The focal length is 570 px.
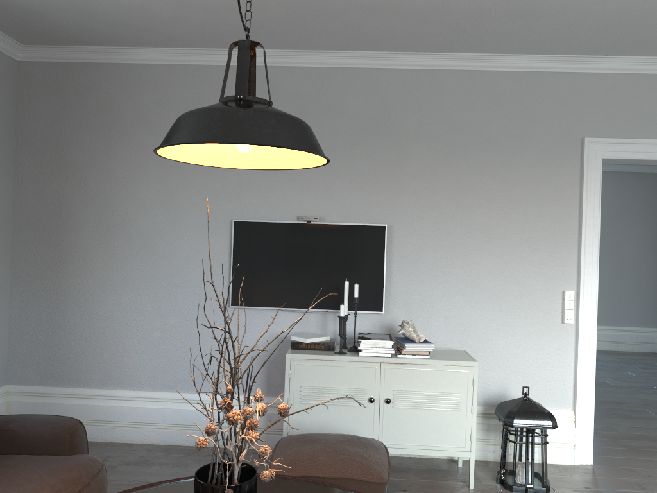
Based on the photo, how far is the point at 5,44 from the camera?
12.6 feet

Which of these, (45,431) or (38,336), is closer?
(45,431)

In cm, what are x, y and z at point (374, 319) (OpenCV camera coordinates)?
(32, 53, 392)

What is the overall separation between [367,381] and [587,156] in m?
2.10

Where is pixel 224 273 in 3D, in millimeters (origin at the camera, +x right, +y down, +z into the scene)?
(-727, 211, 3967)

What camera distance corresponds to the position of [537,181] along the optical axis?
3877 millimetres

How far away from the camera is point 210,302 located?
3.97m

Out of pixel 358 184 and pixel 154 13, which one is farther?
pixel 358 184

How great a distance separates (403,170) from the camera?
12.9ft

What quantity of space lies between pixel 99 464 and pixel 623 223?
8.05 m

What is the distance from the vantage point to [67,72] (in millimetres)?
4025

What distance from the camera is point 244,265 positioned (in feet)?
12.9

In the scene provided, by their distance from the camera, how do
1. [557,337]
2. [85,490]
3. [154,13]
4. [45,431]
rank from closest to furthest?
[85,490]
[45,431]
[154,13]
[557,337]

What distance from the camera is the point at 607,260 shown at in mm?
8426

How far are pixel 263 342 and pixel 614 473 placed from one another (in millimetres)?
2459

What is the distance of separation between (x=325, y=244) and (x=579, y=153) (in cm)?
183

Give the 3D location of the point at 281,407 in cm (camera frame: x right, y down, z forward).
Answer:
(-13, 45, 154)

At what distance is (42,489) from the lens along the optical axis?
222 centimetres

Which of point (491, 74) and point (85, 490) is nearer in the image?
point (85, 490)

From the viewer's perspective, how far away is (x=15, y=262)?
4.03m

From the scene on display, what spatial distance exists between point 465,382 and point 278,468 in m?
1.33

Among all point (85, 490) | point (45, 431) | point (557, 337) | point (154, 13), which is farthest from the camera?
point (557, 337)

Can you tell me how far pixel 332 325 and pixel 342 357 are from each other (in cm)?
54
